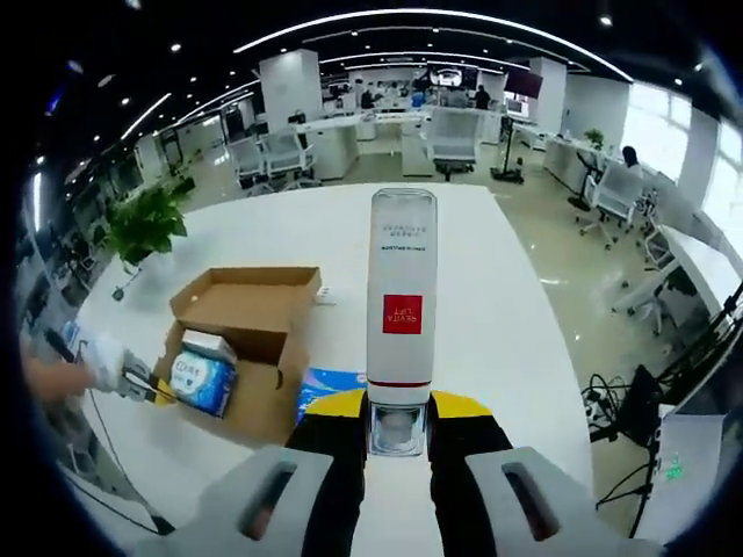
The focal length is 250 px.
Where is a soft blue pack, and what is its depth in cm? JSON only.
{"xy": [202, 380], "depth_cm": 29.9}
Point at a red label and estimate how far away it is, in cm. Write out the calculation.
Pixel: (403, 308)
Edges: (402, 295), (402, 333)
Apparent size = 333 - 295 = 38 px
Physical size ≈ 1.5 cm
Distance = focal length * physical size / apparent size = 250 * 1.5 / 38 = 9.9 cm
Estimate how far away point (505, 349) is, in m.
0.397
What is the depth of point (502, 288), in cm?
50.3
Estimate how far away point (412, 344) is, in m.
0.095
